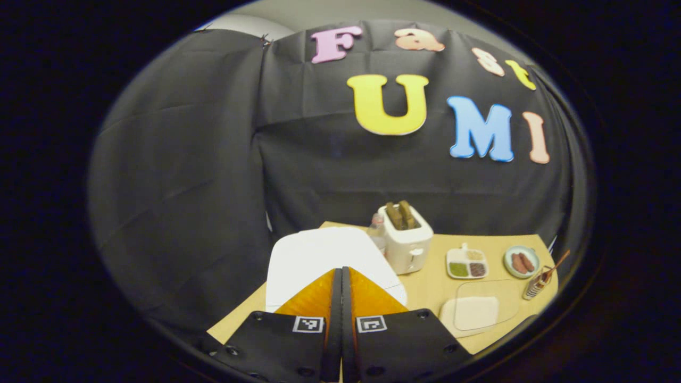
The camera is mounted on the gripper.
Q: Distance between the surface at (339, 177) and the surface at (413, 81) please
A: 666 mm
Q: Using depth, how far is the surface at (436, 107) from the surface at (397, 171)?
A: 406 mm
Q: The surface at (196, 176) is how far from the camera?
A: 549 mm
